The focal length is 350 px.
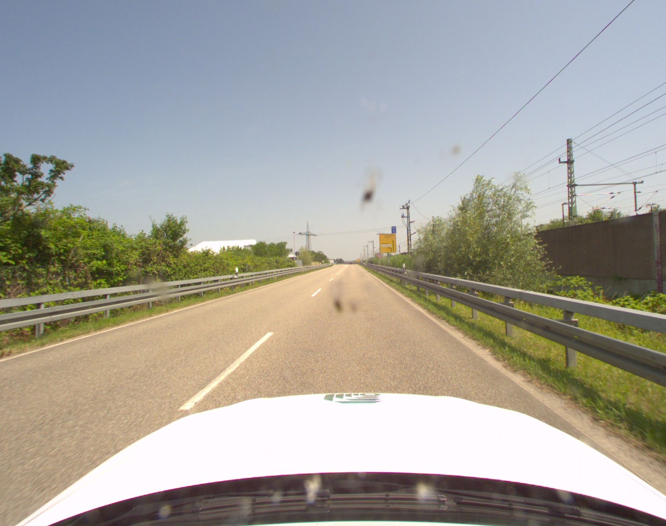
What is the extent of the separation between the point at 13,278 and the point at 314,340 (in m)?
7.74

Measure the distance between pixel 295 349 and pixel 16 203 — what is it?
7481 millimetres

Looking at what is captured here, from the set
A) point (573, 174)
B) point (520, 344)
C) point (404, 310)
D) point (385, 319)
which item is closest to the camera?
point (520, 344)

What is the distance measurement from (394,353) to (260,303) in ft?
25.3

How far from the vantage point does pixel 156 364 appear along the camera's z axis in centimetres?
526

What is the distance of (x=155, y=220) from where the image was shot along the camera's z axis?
1445 centimetres

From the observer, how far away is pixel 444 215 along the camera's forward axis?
22.9 metres

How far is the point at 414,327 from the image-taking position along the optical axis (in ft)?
25.0

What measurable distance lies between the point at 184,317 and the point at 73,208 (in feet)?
23.9

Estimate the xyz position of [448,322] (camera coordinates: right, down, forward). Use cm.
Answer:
(272, 137, 799)

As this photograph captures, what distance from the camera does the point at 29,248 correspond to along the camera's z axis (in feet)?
29.9

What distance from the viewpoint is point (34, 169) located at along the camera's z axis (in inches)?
333

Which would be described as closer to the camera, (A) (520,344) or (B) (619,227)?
(A) (520,344)

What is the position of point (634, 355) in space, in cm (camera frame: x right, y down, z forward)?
(302, 92, 333)

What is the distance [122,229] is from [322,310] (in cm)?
1092

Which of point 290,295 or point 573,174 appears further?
point 573,174

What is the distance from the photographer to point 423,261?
73.9 ft

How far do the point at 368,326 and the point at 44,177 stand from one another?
850 centimetres

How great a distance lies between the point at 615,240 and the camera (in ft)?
41.3

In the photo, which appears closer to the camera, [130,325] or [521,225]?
[130,325]

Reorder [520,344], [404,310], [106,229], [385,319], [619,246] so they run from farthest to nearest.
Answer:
[106,229] > [619,246] > [404,310] > [385,319] > [520,344]

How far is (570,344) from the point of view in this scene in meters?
4.27

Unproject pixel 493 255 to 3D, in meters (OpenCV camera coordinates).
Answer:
(7.13, -0.32, 14.99)
